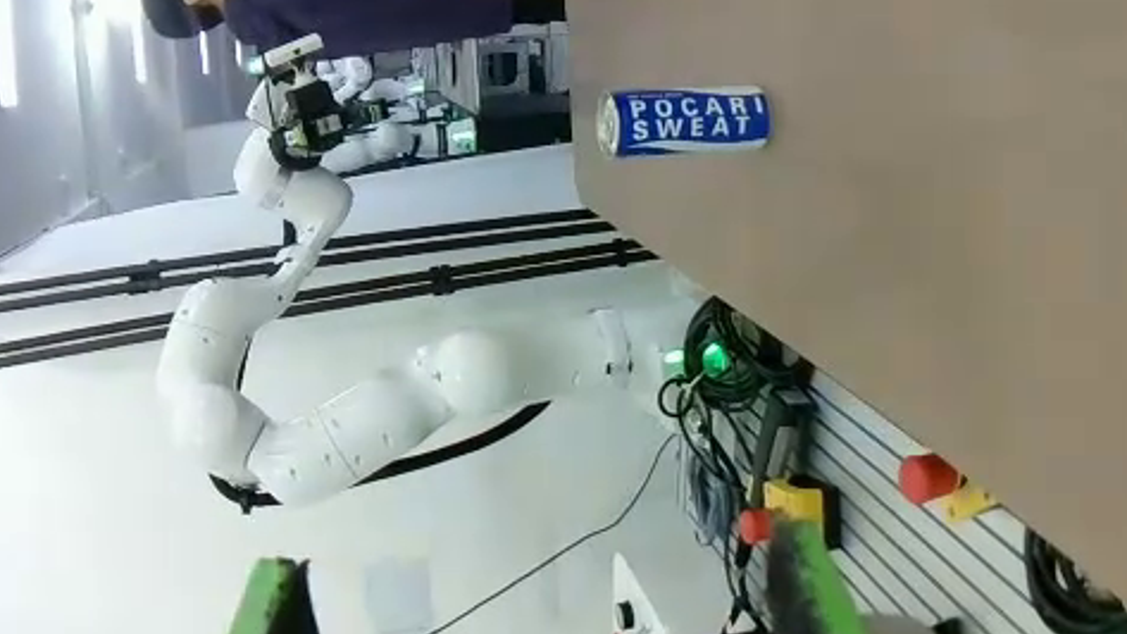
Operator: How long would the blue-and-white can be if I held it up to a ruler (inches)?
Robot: about 5 in
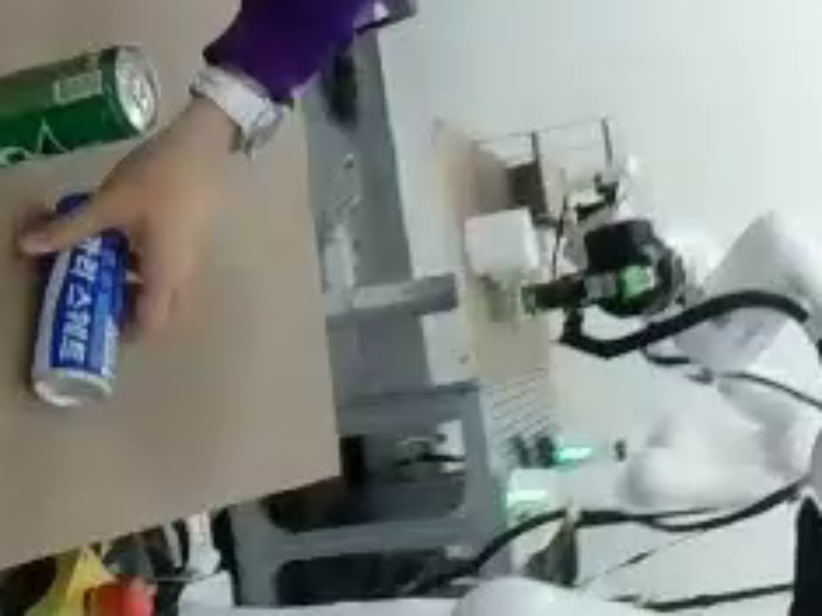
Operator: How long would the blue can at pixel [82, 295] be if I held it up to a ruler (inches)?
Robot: about 4 in
